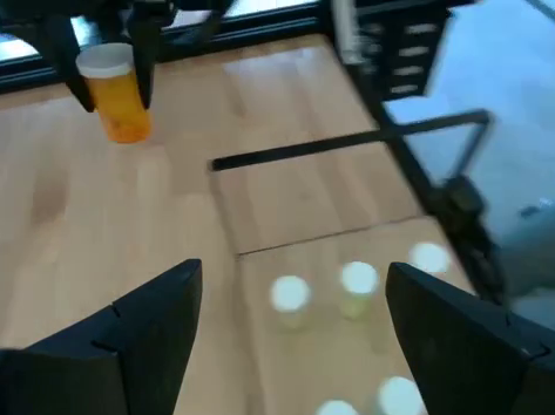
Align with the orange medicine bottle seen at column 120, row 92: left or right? Left, that's it.
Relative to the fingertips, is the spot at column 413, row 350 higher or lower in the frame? The spot at column 413, row 350 is lower in the frame.
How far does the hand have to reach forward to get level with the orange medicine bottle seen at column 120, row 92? Around 198 mm forward.
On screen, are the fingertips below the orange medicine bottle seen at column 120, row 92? Yes.
